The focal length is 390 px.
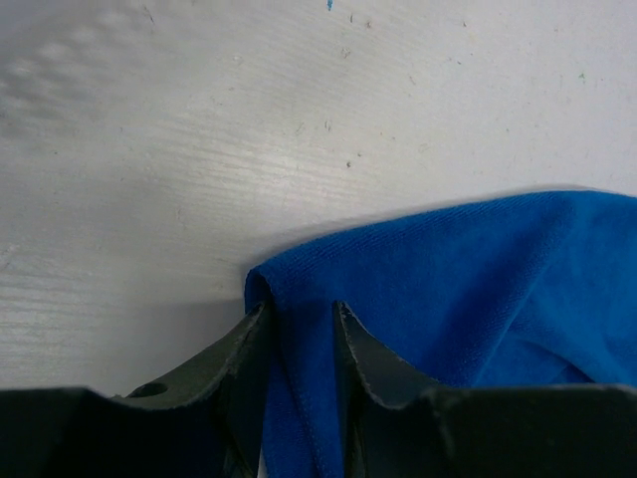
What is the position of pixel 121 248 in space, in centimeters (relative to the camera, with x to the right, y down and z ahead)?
(-7.0, 0.2, 13.3)

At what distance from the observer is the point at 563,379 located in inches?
9.01

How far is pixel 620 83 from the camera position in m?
0.23

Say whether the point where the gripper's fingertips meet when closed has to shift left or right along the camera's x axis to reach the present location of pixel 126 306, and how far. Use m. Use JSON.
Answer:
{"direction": "left", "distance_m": 0.061}

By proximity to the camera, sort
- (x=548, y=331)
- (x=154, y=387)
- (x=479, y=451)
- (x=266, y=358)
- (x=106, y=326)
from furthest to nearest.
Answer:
(x=548, y=331), (x=106, y=326), (x=266, y=358), (x=154, y=387), (x=479, y=451)

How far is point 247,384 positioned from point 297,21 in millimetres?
133

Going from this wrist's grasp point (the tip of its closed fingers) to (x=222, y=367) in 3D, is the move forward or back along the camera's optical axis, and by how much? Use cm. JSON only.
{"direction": "back", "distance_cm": 6.4}

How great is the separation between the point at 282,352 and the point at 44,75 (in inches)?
4.91

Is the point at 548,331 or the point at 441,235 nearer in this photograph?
the point at 441,235

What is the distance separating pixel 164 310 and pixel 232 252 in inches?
1.26

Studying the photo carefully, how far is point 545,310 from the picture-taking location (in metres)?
0.22

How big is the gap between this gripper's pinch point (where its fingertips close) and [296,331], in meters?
0.02

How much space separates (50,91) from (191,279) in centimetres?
7.5

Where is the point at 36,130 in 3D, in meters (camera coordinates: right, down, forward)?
(-0.090, -0.034, 0.119)

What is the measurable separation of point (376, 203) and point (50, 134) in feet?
0.40

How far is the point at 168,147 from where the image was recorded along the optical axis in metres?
0.14

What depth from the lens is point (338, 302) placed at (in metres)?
0.14

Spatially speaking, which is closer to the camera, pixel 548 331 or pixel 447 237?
pixel 447 237

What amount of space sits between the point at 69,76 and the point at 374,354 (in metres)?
0.12

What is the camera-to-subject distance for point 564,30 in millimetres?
208

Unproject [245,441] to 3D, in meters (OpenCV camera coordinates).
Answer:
(-0.017, 0.043, 0.083)

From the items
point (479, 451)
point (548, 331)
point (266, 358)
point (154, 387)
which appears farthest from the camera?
point (548, 331)

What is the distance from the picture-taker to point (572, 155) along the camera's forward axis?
8.78 inches

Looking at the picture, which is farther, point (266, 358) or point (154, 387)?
point (266, 358)

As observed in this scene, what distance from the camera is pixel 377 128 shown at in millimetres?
168

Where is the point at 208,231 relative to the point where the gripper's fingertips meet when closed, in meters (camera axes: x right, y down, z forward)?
(-0.035, -0.028, -0.004)

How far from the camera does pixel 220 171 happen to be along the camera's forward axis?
143 millimetres
